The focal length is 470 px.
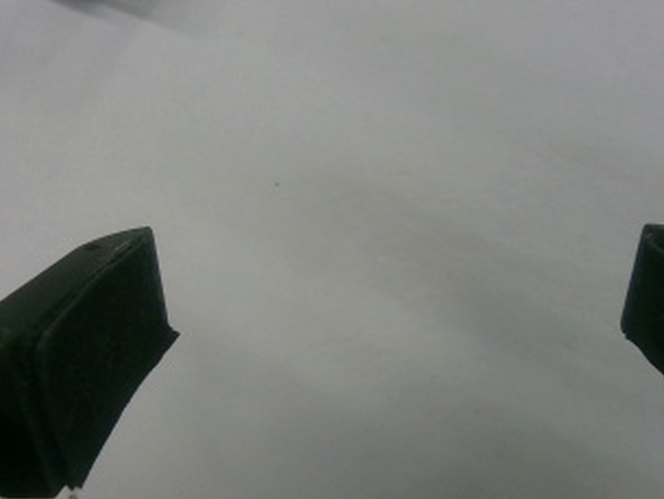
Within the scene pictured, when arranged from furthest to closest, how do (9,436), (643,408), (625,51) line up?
(625,51) > (643,408) > (9,436)

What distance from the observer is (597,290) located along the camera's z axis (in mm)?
129

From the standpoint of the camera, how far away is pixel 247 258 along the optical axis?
0.506 feet

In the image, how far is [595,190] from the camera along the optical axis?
135mm

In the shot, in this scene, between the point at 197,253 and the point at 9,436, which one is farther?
the point at 197,253

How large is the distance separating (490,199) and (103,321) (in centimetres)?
11.1

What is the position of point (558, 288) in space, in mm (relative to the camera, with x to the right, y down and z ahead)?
(65, 11, 131)

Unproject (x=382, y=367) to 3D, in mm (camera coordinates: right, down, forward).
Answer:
(15, 34, 138)

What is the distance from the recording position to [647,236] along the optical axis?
0.259 feet

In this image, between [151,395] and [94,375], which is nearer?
[94,375]

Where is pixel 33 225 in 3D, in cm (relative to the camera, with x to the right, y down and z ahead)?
(-10.6, -0.8, 17.3)

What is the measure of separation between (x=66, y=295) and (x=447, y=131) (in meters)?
0.119

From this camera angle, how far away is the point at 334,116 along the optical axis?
15.9 cm

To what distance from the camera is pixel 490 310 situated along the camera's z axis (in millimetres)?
134

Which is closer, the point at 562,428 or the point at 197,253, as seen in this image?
the point at 562,428

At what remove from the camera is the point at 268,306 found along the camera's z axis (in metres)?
0.149

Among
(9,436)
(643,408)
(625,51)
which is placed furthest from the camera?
(625,51)

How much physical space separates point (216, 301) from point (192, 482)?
54 mm

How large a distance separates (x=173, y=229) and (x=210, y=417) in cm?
6.2

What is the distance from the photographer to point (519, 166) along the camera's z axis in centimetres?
14.2

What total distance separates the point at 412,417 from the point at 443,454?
0.042 feet

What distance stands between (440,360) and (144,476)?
3.79 inches

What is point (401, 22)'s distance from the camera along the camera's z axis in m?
0.161
